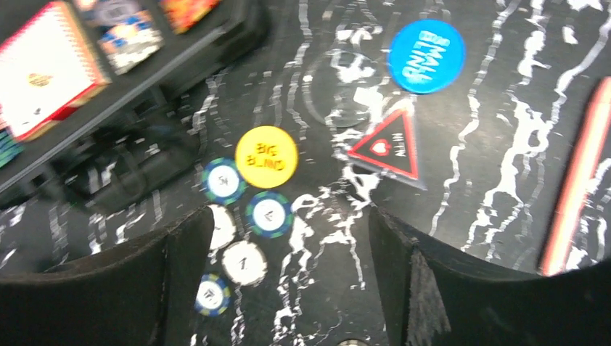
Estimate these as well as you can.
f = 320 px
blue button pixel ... (426,56)
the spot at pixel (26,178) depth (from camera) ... 0.258 m
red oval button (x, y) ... No red oval button in this image
